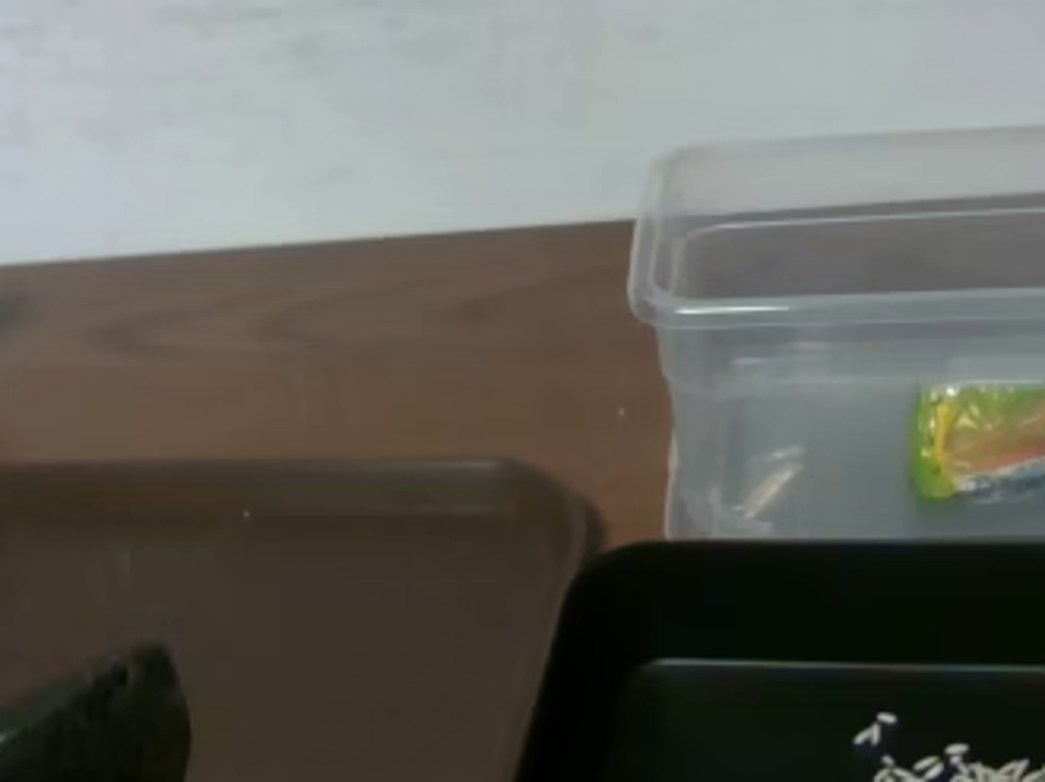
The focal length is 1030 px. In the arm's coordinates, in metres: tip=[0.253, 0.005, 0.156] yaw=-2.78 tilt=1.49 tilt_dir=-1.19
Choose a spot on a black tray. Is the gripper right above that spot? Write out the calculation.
Black tray: pixel (739, 647)
Spot straight below the gripper: below the picture
Error right in the picture ≈ -0.003 m
Error up in the picture ≈ 0.165 m
Picture right, in the arm's axes = (cos(yaw), sin(yaw)) = (cos(-2.78), sin(-2.78)) = (-0.935, -0.354)
Picture up, in the arm's axes = (-sin(yaw), cos(yaw)) = (0.354, -0.935)
Move = error right × picture right + error up × picture up = -0.003 × (-0.935, -0.354) + 0.165 × (0.354, -0.935) = (0.061, -0.153) m
Goal = tip + move = (0.253, 0.005) + (0.061, -0.153) = (0.314, -0.148) m
Length of the move = √(0.061² + (-0.153)²) = 0.165 m
Lined up (within 0.02 m)? 0.165 ≥ 0.02, so no
